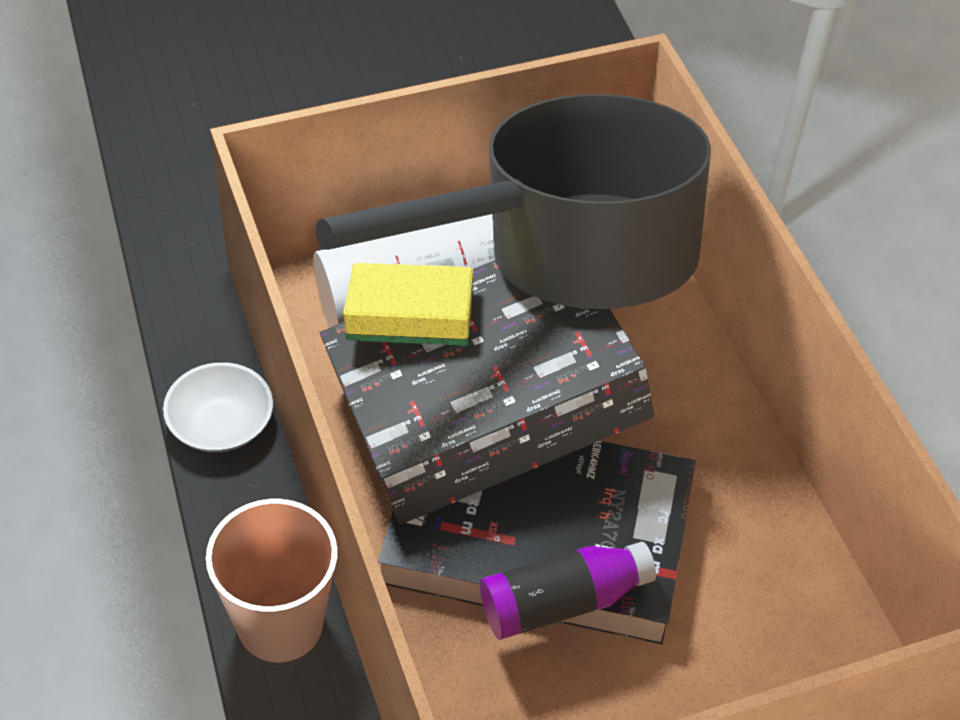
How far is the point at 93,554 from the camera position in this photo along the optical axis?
2.028 metres

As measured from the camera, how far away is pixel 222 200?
52.70 inches

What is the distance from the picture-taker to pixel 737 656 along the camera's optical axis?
3.962 feet

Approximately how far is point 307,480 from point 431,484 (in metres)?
0.105

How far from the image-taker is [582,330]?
4.057 feet

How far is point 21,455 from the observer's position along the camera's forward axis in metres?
2.115

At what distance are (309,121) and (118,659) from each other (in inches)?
34.97

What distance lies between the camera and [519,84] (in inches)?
53.73

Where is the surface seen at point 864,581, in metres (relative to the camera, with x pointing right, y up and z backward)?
(0.300, -0.173, -1.252)

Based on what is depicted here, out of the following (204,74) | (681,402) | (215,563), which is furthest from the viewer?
(204,74)

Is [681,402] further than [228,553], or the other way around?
[681,402]

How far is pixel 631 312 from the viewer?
141.1 cm

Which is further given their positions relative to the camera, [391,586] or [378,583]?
[391,586]

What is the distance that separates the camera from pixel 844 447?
123.1 centimetres

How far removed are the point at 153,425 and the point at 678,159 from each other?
1.080 meters

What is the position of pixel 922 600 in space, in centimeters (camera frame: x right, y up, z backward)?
(32.2, -17.5, -117.0)

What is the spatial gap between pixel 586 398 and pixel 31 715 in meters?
0.997
